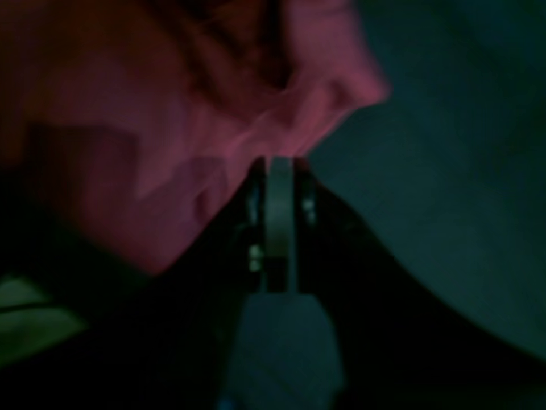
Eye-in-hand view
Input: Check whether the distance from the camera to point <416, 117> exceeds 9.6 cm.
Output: Yes
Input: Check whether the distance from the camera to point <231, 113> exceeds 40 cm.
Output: No
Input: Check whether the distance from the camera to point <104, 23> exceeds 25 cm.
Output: No
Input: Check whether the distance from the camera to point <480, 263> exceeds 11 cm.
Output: Yes
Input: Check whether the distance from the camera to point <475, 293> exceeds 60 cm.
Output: No
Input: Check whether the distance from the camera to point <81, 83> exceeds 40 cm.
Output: No
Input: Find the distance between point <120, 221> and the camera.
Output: That's 17.8 cm.
